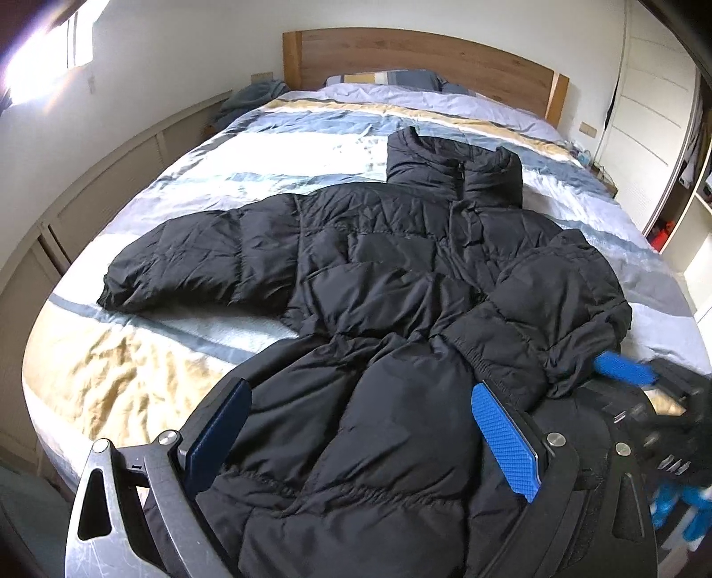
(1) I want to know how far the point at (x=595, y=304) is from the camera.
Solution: Around 0.24 m
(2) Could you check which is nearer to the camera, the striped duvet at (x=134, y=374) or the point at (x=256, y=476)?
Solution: The point at (x=256, y=476)
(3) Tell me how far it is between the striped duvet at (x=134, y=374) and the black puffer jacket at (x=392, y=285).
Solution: Around 0.34 m
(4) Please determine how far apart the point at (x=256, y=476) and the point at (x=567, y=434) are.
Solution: Around 0.27 m
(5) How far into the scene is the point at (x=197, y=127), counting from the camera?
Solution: Around 1.23 m
